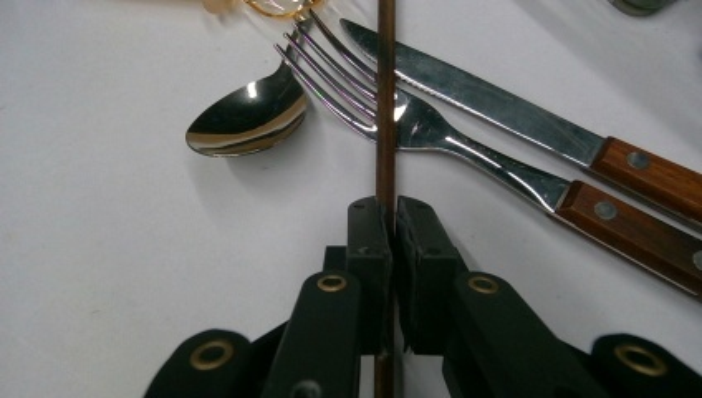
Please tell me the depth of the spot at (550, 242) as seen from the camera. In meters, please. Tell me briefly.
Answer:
In this image, the depth of the spot at (550, 242) is roughly 0.109 meters.
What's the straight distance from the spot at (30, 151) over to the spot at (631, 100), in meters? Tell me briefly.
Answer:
From the spot at (30, 151) to the spot at (631, 100) it is 0.221 meters.
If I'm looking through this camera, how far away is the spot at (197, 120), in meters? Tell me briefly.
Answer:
The range from the camera to the spot at (197, 120) is 0.117 meters.
